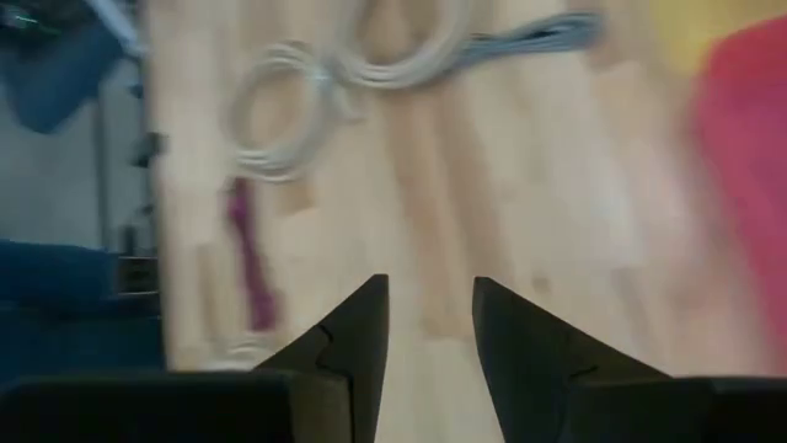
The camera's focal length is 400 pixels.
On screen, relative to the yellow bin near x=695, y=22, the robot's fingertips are lower.
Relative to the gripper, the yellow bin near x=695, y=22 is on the right.
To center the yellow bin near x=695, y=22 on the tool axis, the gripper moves 0.20 meters to the right and 0.09 meters up.
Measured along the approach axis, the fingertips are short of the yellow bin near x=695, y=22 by 0.22 meters.
